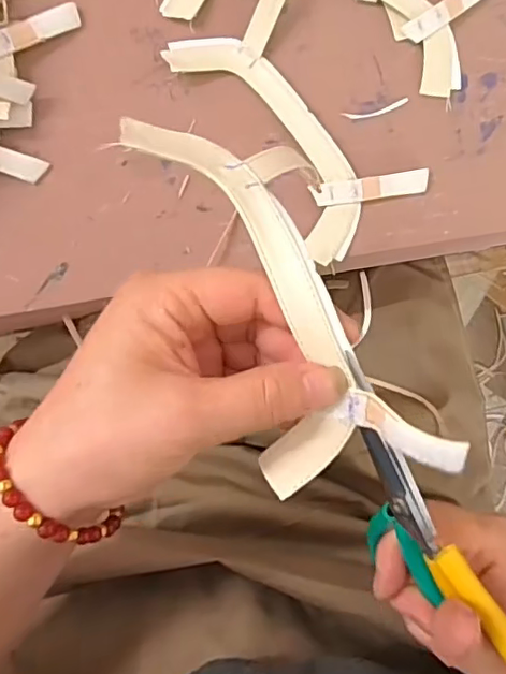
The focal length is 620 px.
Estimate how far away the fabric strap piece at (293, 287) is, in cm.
22.7
